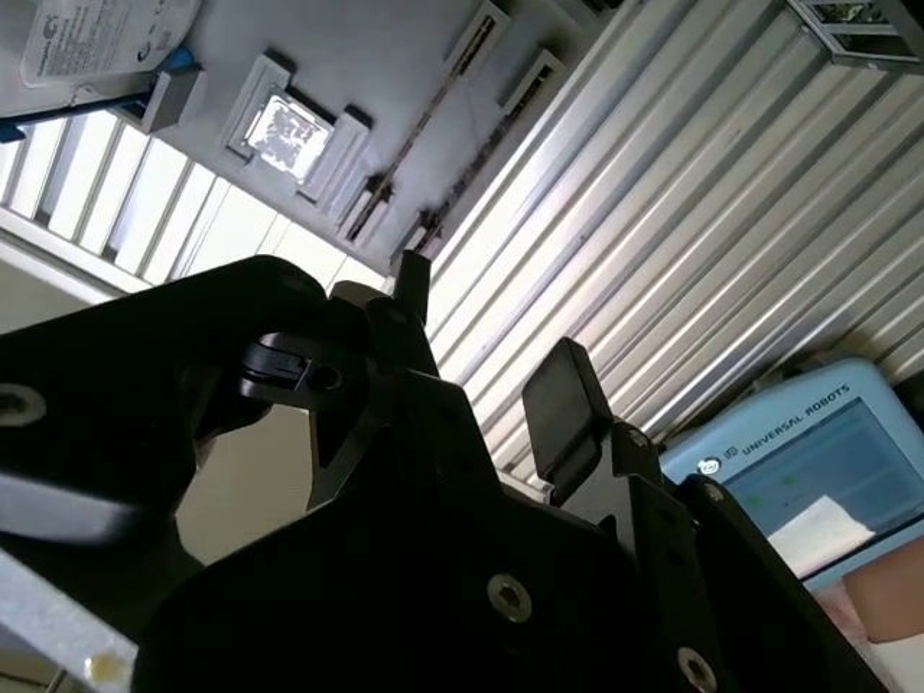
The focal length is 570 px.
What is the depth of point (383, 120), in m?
0.311
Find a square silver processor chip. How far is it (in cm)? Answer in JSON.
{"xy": [290, 136], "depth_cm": 30.3}
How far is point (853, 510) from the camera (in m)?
0.439
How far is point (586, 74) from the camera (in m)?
0.308
